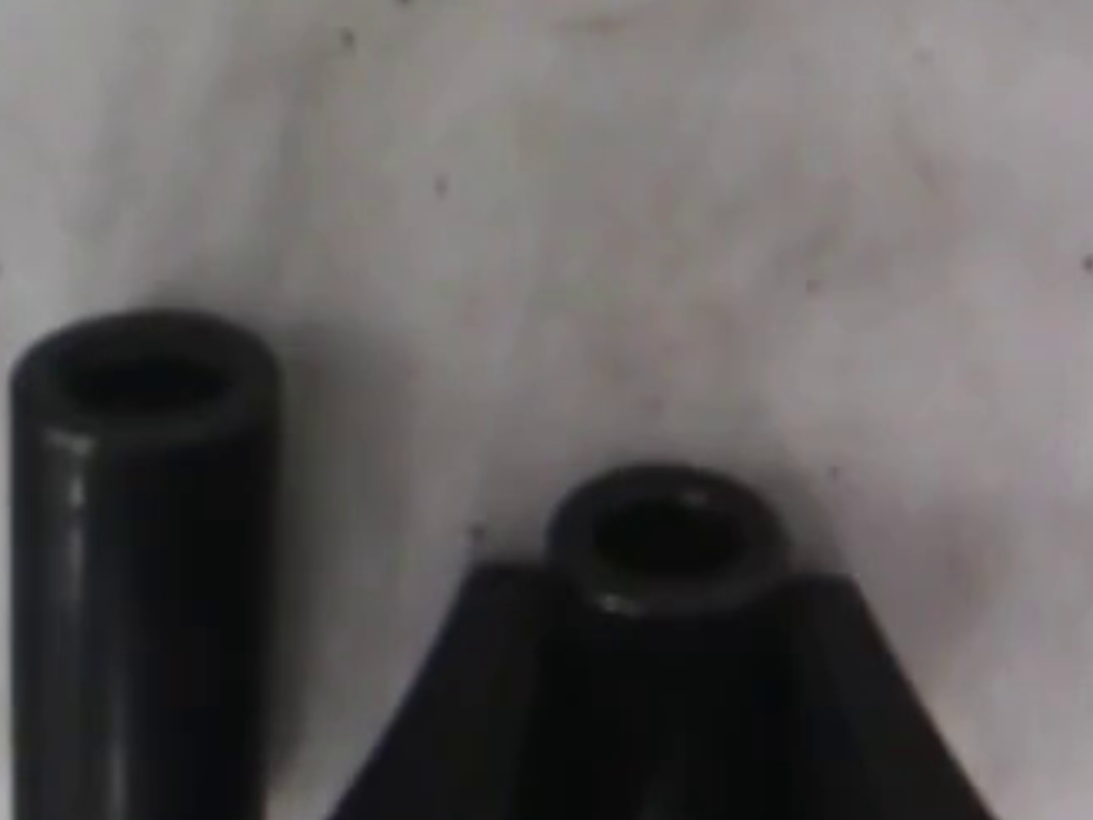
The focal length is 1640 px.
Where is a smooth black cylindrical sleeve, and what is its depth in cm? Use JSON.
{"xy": [148, 445], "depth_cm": 9.7}
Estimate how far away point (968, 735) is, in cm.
12.9
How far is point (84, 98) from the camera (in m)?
0.107
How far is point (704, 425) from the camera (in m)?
0.118
